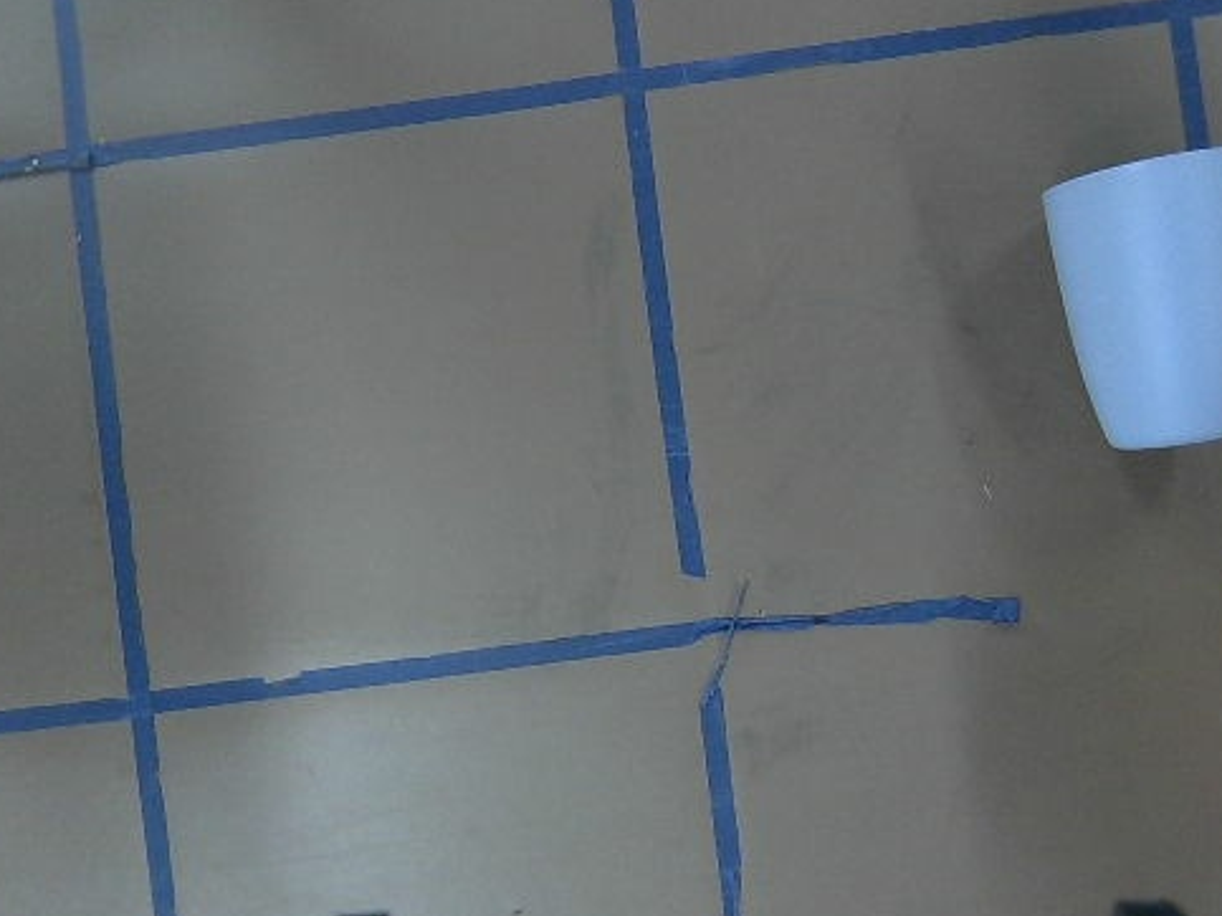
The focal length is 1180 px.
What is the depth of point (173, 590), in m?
0.51
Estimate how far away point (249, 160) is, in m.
0.51
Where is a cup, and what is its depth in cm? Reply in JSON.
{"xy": [1154, 236], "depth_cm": 43.4}
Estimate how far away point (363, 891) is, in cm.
50.4
